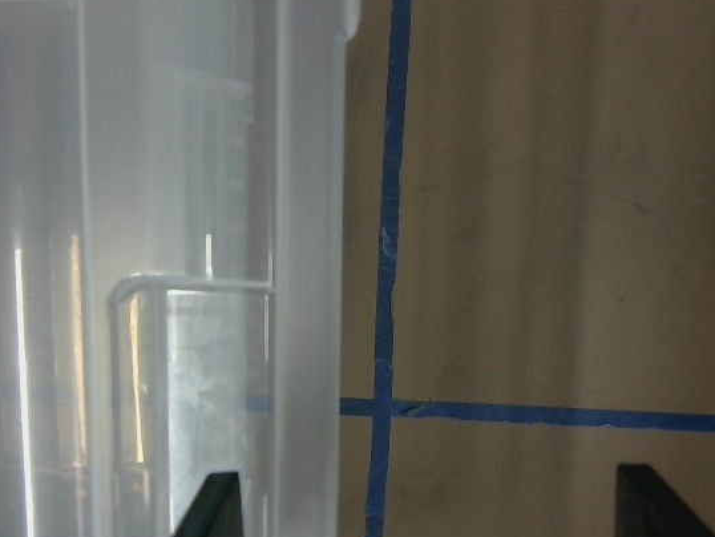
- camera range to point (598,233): 0.319 m.
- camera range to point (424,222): 0.322 m.
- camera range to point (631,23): 0.305 m.
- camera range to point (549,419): 0.332 m.
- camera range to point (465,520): 0.341 m.
